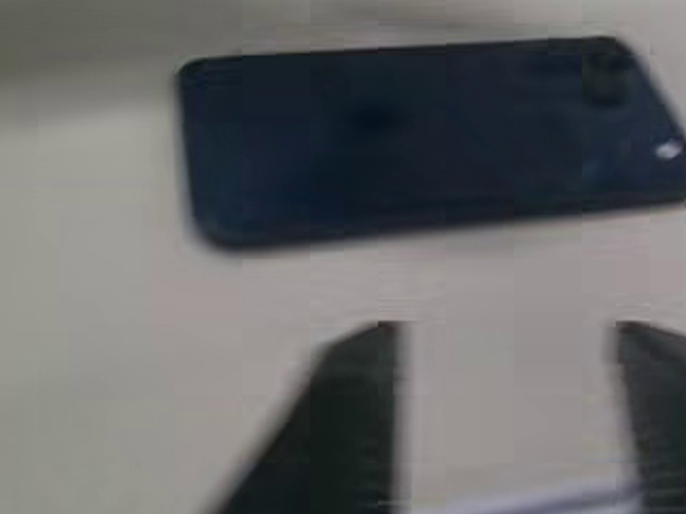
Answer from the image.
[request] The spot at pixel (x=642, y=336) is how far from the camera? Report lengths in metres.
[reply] 0.094 metres
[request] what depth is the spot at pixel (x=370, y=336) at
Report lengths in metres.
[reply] 0.090 metres
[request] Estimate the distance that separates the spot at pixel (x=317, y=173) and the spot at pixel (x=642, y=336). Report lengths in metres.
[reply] 0.162 metres
